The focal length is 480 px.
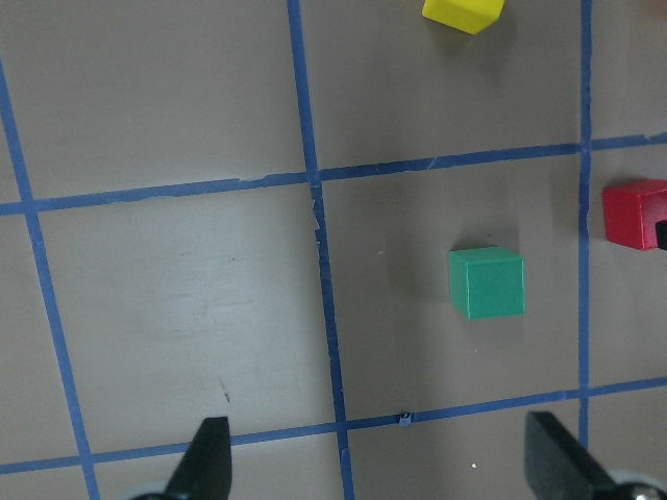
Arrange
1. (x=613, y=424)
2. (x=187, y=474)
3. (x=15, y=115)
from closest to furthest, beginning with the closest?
(x=187, y=474) < (x=15, y=115) < (x=613, y=424)

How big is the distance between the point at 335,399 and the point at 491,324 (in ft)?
0.54

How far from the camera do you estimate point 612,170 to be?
1.438ft

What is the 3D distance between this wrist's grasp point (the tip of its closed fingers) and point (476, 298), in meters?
0.26

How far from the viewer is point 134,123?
402mm

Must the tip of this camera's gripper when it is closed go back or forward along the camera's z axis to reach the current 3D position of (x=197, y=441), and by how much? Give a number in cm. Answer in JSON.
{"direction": "back", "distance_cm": 3.1}

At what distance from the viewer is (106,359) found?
44.0cm

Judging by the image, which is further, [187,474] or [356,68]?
[356,68]

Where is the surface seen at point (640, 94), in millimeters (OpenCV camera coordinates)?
(269, -140, 427)

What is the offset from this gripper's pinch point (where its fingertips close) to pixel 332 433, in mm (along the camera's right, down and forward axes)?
(-16, 120, 310)

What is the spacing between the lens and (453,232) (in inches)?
17.29

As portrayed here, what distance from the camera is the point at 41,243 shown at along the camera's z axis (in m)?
0.42

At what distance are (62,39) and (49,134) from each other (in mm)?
77

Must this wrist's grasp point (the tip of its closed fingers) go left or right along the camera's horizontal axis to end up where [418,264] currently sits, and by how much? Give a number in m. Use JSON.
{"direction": "right", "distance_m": 0.063}

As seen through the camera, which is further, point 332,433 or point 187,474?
point 332,433

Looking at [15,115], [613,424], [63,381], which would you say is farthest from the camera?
[613,424]

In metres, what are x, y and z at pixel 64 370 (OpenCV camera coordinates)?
(-0.248, 0.108, 0.439)

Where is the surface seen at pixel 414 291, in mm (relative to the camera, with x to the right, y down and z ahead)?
(72, 36, 447)

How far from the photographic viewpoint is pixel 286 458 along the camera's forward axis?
1.549 ft

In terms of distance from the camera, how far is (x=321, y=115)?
41.1 centimetres

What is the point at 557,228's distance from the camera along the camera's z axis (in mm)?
445

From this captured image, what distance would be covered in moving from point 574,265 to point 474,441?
19.8cm

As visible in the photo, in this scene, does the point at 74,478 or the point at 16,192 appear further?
the point at 74,478

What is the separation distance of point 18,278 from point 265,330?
0.719 feet

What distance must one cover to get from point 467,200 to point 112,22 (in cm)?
33.1

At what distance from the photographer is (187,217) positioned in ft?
1.38

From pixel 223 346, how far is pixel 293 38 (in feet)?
0.91
